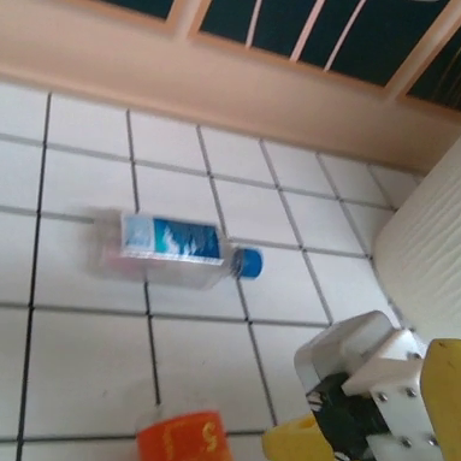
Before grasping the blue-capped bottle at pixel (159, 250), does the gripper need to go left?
Yes
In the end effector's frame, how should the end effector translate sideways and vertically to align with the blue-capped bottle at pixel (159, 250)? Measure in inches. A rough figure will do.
It's 1 in to the left and 6 in down.
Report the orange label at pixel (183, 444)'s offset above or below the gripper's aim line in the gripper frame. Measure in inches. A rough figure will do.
In the gripper frame, the vertical correction needed to align with the orange label at pixel (183, 444) is 8 in down.
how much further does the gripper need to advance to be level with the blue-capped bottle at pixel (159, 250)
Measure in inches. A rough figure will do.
11 in or so.
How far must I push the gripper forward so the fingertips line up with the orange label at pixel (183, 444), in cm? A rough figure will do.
It's 12 cm.
